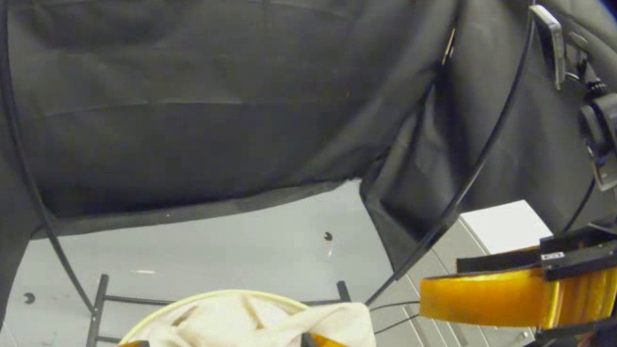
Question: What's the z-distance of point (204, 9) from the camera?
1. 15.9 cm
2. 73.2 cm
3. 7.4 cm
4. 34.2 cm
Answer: 2

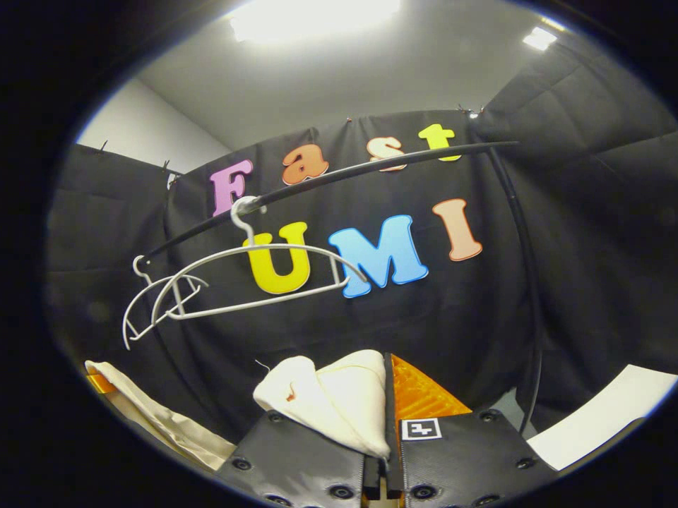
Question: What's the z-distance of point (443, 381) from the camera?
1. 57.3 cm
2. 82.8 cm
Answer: 2

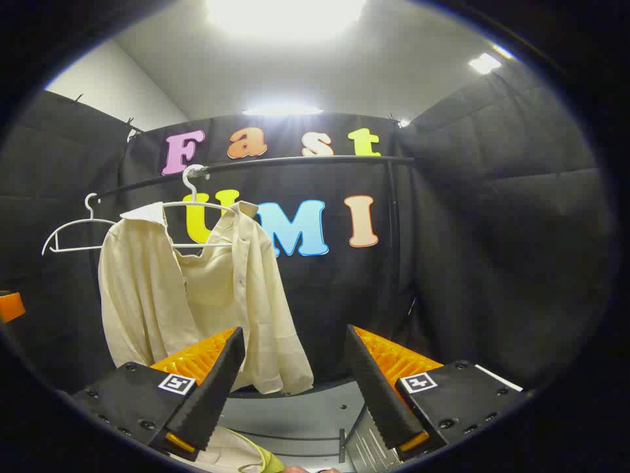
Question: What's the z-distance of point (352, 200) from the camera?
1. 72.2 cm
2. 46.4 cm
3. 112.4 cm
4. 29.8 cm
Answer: 3

